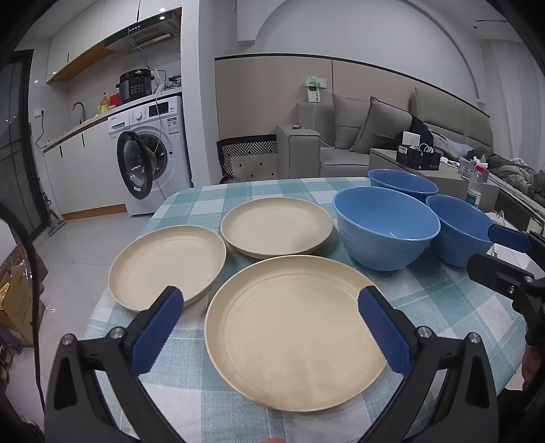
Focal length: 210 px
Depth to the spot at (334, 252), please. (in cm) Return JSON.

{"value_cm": 32.8}

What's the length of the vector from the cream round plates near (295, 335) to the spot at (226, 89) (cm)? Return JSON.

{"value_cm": 190.8}

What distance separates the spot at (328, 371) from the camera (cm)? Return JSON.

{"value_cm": 15.9}

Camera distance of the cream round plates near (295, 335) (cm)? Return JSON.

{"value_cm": 20.0}

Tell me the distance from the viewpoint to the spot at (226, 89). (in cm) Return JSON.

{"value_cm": 152.0}

